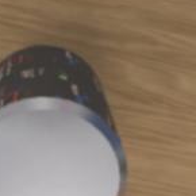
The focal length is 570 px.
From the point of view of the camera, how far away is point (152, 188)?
377 mm

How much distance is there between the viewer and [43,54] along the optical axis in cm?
31.3

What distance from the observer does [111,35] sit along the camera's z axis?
34.3 centimetres

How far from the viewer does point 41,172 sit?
0.246 metres

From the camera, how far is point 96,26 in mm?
340
